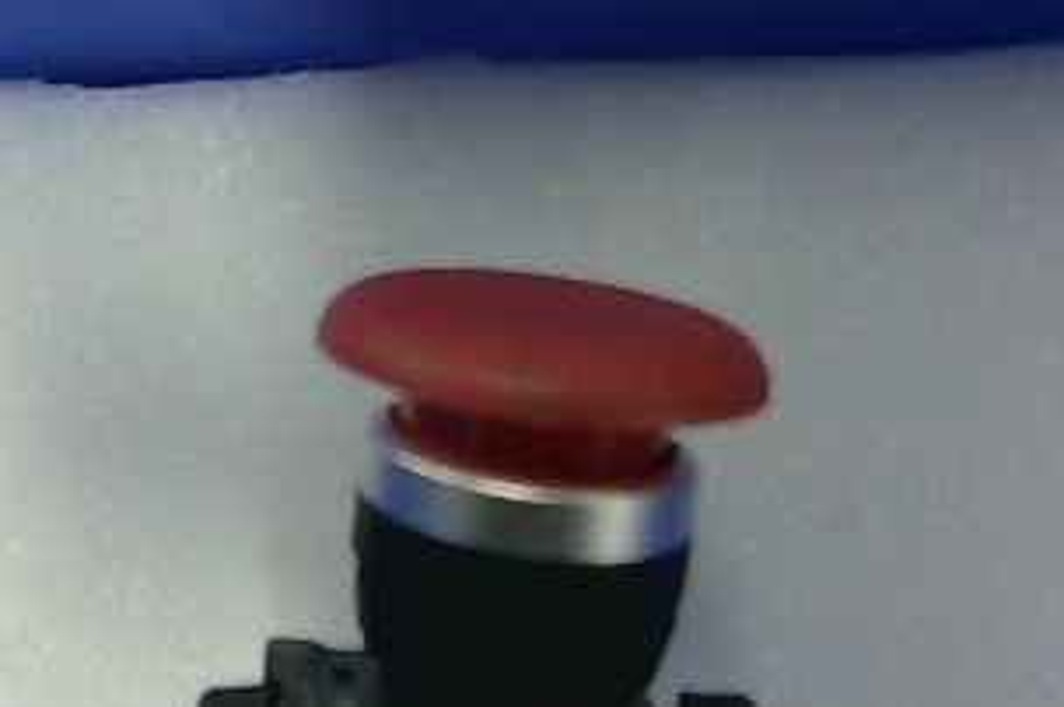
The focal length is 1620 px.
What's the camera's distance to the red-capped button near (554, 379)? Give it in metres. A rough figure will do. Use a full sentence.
The z-distance from the camera to the red-capped button near (554, 379) is 0.13 m.

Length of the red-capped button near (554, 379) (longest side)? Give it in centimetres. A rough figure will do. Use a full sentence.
The estimate for the length of the red-capped button near (554, 379) is 4 cm.

